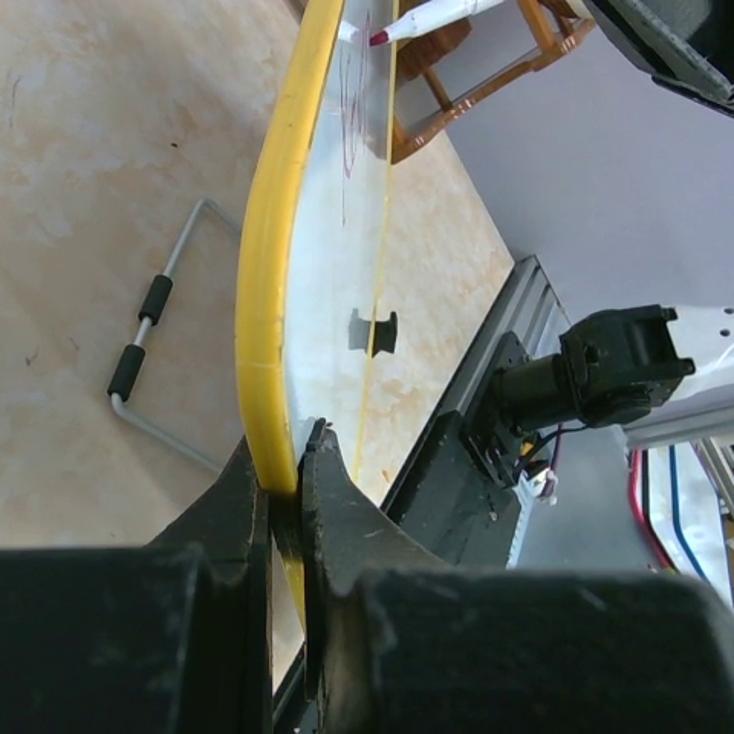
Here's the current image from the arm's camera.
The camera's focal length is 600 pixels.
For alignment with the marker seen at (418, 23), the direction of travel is right.
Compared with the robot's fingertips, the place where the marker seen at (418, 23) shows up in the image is higher.
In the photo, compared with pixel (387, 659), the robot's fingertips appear higher.
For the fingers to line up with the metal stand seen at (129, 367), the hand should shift 3 inches left.
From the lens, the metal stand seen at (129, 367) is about 11 inches away.
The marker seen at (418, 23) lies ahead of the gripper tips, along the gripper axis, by 5 inches.
